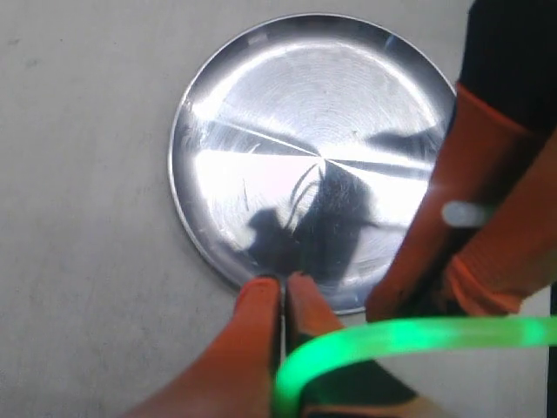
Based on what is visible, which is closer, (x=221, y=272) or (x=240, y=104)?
(x=221, y=272)

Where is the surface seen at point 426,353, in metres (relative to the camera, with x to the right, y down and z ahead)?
(0.122, 0.134, 0.353)

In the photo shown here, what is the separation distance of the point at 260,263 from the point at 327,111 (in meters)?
0.147

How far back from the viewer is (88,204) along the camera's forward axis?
356mm

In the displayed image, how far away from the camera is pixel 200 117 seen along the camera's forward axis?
1.224ft

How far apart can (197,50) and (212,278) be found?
20.2 centimetres

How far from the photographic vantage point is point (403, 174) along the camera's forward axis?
379 millimetres

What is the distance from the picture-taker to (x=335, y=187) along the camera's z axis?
373 millimetres

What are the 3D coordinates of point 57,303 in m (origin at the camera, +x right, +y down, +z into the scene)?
(-0.173, 0.090, 0.340)

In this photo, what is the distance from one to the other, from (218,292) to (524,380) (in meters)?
0.262

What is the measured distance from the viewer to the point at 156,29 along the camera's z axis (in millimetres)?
389

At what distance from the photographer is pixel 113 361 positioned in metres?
0.335

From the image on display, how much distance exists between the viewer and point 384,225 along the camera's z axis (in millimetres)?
369

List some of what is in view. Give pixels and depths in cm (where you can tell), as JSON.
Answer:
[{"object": "round silver plate", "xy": [252, 114], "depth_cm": 38.0}, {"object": "stick", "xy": [365, 340]}]

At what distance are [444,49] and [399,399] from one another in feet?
1.324

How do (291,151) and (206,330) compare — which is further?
(291,151)

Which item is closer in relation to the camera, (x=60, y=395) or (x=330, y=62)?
(x=60, y=395)

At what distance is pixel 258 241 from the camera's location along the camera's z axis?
359mm
